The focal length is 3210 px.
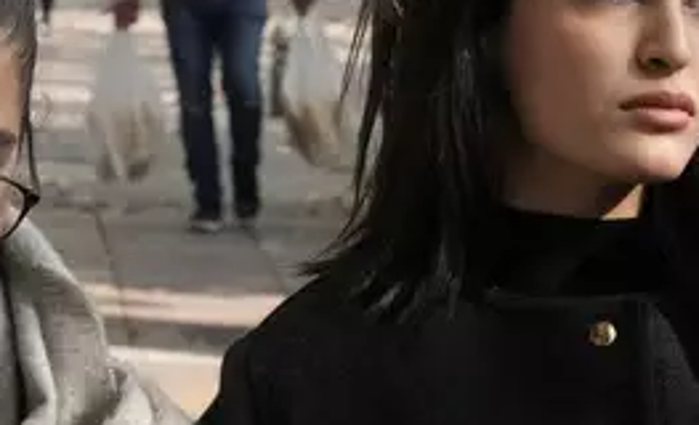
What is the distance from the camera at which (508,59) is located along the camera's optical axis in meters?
2.78

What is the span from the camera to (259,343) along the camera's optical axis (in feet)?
9.17

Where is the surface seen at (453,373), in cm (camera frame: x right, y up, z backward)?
(9, -14, -275)

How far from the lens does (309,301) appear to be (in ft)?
9.27

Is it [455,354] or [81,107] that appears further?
[81,107]

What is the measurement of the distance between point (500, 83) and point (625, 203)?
151 millimetres

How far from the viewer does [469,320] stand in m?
2.78

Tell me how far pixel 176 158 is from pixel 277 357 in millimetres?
13725

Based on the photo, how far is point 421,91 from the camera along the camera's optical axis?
9.27 feet

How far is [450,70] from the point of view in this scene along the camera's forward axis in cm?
280

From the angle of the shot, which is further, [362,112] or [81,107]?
[81,107]

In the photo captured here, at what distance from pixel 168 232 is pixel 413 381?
1072cm

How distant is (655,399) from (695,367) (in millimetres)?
50

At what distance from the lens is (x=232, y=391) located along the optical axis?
9.14ft

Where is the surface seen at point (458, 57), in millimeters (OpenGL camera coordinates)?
(95, 135, -2791)

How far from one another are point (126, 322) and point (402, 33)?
7.89 m

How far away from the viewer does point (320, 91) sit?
13.0 metres

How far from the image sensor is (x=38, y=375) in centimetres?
261

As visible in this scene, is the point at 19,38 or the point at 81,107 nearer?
the point at 19,38

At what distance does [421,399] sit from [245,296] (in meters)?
8.66

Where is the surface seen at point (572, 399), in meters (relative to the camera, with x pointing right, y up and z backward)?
(0.19, -0.16, -2.75)
